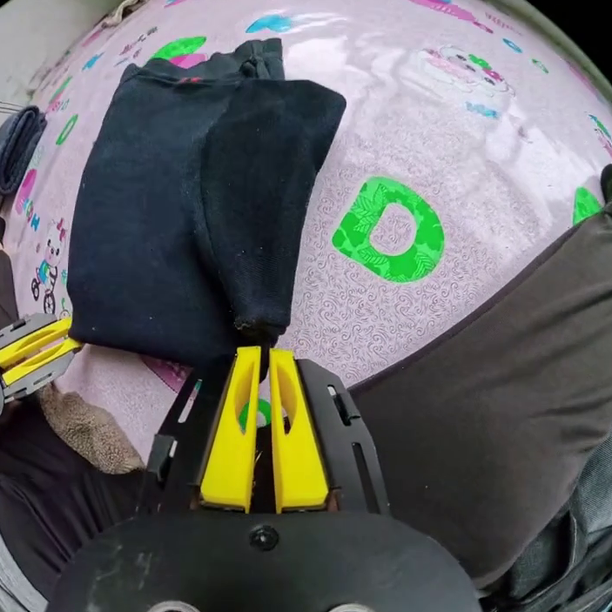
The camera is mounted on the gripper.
### depth of the spot at 45,427
(in centimeters)
38.7 centimetres

### camera to the spot at 134,443 distance pls
(in centimeters)
46.5 centimetres

### Can you tell me which is farther away, the spot at 362,393 or the spot at 420,411?
the spot at 362,393

### Depth reading at the spot at 98,242 (centimeters)?
37.0 centimetres

### Please determine how far apart the spot at 134,443 and the spot at 98,242 are. (in centimeters)
50.7 centimetres

### How far away from the viewer does the spot at 145,251 sit (centimeters)?
37.1 centimetres

### distance from camera to the spot at 298,342 (centimeters)?
42.6 centimetres

### How far is the spot at 45,427 away from the spot at 145,251 (centimeters)?
65.5 centimetres

